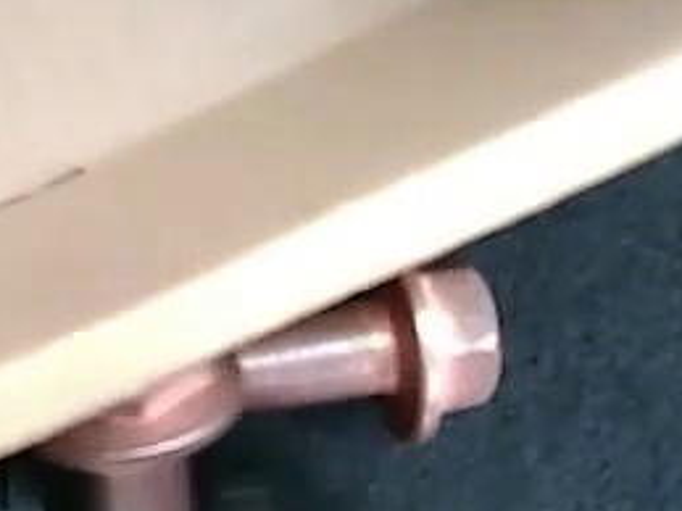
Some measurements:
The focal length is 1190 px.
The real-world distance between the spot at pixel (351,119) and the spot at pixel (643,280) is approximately two inches.
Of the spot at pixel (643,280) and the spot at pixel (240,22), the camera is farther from the spot at pixel (643,280).
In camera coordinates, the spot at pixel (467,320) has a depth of four inches.
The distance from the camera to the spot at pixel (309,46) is four inches.
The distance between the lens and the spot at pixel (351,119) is three inches.
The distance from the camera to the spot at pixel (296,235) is three inches.
